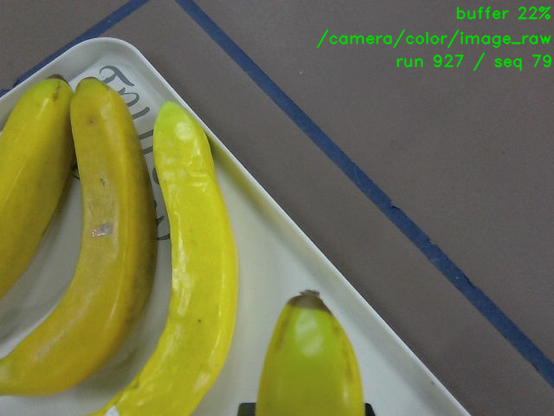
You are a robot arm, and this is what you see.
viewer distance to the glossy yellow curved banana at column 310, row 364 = 0.13m
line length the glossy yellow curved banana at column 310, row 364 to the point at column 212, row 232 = 0.11m
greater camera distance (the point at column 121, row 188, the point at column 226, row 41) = the point at column 226, row 41
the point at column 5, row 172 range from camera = 0.23m
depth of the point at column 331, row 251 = 0.25m
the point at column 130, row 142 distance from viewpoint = 0.24m
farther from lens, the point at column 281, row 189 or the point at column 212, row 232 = the point at column 281, row 189
